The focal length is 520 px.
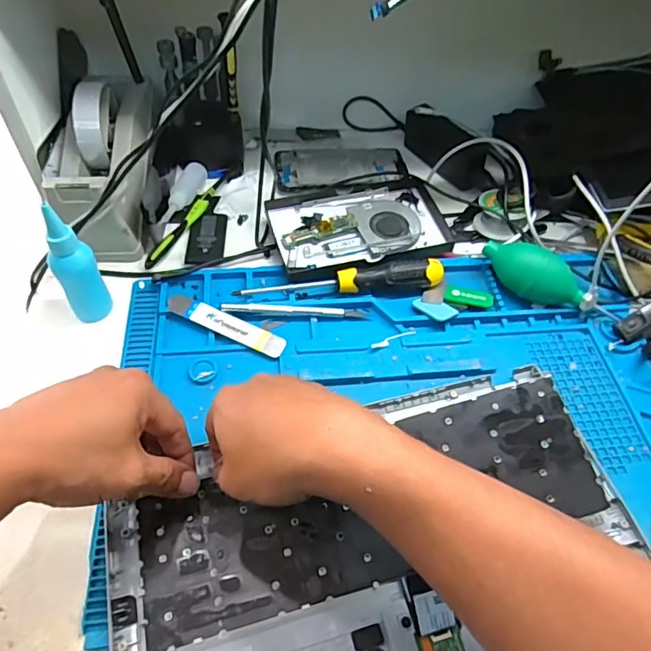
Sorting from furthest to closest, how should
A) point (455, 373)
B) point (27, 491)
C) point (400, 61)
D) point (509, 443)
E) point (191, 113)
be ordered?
point (400, 61) > point (191, 113) > point (455, 373) > point (509, 443) > point (27, 491)

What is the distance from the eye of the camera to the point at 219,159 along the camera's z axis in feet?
1.963

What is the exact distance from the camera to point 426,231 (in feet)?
1.826

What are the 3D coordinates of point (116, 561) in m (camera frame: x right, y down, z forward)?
(-0.139, 0.158, 0.347)

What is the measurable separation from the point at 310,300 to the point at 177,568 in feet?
0.834

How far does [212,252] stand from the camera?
1.741ft

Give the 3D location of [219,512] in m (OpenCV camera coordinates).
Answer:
(-0.075, 0.132, 0.369)

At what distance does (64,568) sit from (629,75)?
0.786m

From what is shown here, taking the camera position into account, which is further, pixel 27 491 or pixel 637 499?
pixel 637 499

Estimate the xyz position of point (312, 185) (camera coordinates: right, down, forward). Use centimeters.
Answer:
(-1.5, -16.0, 59.6)

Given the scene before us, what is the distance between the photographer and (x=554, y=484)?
369 mm

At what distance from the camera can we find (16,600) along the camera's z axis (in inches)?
13.33

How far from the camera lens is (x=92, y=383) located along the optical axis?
1.034ft

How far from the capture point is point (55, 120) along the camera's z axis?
50.9 centimetres

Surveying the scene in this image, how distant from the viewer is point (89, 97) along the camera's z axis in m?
0.497

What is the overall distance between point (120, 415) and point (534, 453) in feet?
0.927

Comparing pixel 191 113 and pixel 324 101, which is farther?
pixel 324 101

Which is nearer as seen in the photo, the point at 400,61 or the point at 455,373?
the point at 455,373

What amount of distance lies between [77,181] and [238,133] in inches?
8.59

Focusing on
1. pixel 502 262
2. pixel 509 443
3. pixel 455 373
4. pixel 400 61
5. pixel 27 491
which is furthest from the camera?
pixel 400 61

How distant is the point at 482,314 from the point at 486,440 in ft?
0.498

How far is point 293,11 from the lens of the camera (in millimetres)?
601

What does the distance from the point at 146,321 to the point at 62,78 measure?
0.276 meters
